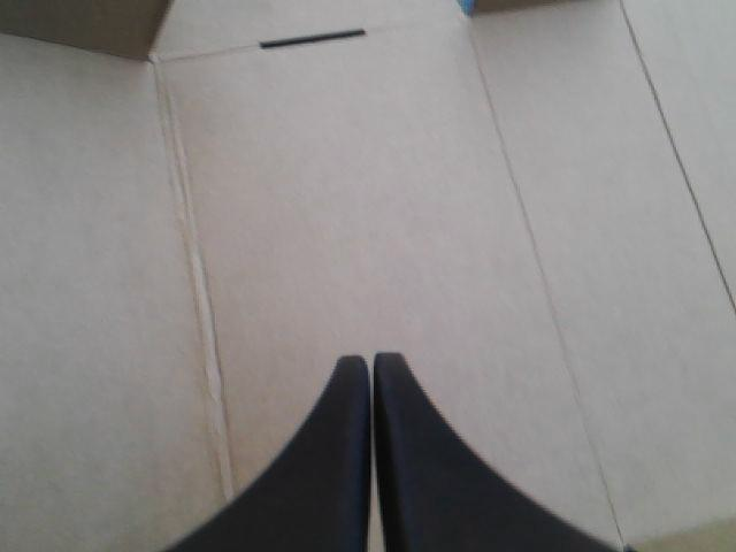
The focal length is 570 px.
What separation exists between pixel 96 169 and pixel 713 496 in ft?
1.107

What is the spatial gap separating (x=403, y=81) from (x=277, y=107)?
69mm

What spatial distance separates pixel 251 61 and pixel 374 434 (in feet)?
0.806

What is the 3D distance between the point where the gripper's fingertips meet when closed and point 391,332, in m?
0.158

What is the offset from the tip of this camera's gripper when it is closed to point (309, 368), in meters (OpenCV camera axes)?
(-0.027, 0.026, 0.150)

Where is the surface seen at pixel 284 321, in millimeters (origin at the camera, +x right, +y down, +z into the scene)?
(-38, 36, 274)

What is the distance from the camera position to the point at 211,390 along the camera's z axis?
26.0cm

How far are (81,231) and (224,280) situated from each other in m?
0.071

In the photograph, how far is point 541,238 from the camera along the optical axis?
29.6cm

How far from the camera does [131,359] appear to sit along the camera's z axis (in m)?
0.260

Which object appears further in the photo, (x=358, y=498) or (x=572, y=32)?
(x=572, y=32)

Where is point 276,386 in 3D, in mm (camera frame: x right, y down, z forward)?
(-41, 65, 267)

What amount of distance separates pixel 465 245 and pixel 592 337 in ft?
0.256

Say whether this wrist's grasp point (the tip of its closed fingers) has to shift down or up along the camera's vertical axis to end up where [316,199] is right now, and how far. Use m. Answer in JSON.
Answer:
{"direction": "up", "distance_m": 0.056}

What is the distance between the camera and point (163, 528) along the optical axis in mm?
247

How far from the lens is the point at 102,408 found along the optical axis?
0.840 feet

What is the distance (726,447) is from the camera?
28.3 cm

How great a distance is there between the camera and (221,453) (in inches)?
10.01

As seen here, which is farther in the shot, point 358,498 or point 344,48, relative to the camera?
point 344,48

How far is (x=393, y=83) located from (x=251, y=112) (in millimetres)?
77

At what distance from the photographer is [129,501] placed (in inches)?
9.81

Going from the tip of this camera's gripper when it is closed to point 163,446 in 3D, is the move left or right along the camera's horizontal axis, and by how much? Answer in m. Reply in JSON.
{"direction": "left", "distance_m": 0.090}

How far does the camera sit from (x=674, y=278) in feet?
0.986

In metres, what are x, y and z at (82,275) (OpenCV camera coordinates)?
(-0.132, 0.013, 0.268)
